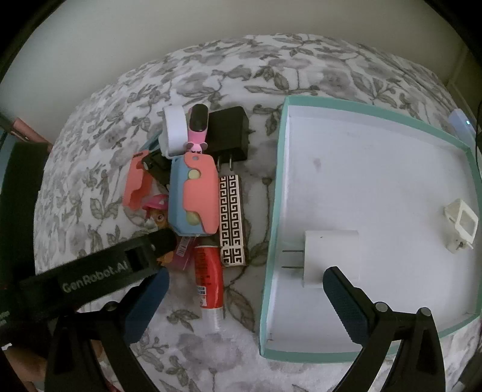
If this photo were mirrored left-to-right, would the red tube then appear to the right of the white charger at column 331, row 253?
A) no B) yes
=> B
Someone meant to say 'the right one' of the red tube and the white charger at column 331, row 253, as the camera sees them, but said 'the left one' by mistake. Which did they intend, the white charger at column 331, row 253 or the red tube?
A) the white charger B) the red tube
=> A
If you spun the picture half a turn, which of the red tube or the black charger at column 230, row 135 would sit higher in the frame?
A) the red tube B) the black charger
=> A
